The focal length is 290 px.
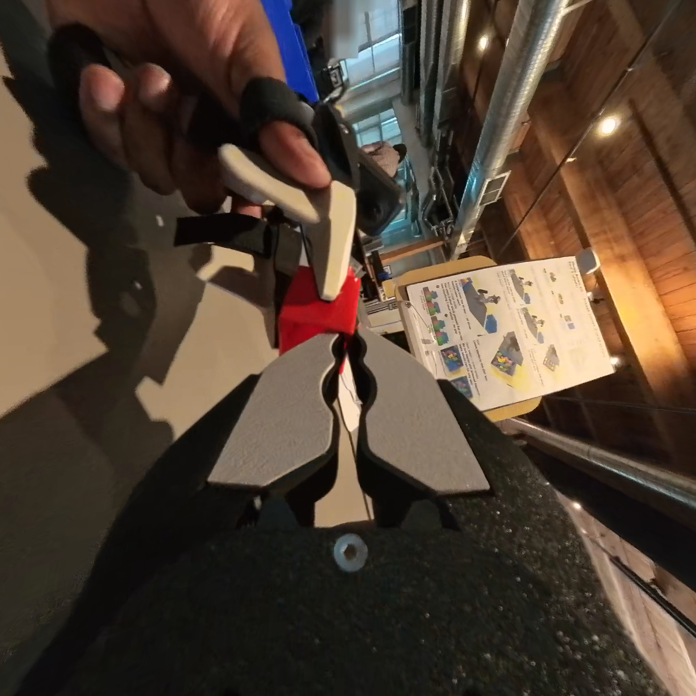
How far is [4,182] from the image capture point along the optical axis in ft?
0.359

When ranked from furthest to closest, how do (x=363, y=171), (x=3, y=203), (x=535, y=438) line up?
(x=535, y=438) > (x=363, y=171) > (x=3, y=203)

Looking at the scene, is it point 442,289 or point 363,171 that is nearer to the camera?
point 363,171

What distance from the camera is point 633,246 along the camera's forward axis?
2.964 meters

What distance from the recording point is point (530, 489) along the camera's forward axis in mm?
62

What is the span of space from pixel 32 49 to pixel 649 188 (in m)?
4.075

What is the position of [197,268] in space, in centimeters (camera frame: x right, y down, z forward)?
(-10.9, -5.7, 21.2)

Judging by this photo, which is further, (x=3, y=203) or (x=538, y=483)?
(x=3, y=203)

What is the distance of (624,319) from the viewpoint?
289.5 centimetres

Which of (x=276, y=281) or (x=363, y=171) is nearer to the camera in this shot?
(x=276, y=281)

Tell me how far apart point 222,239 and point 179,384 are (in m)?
0.085

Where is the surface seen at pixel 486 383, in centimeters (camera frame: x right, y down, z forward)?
(27.5, 7.0, 58.1)

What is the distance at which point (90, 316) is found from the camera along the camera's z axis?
12.8 centimetres

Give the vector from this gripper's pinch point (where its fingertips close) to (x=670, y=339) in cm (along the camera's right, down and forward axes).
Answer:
(308.3, -7.4, 264.9)

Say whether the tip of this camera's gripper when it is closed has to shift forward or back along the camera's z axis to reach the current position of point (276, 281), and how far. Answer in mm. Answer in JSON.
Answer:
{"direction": "forward", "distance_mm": 23}

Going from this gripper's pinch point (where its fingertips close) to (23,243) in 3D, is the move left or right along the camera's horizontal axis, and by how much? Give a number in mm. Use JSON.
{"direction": "left", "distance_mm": 122}

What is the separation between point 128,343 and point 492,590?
16.6cm

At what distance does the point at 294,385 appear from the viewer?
0.089 meters

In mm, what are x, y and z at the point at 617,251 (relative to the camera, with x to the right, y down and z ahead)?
(2757, -988, 2987)

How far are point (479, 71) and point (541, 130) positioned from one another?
1.833m

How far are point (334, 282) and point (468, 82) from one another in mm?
6527

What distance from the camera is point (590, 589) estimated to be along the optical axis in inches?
1.89

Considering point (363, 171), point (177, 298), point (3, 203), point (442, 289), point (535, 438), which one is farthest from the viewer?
point (535, 438)

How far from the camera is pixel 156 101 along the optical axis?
0.127 metres

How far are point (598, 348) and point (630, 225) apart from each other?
137.63 inches

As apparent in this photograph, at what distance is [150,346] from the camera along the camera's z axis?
15.3cm

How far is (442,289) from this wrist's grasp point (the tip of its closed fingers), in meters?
0.519
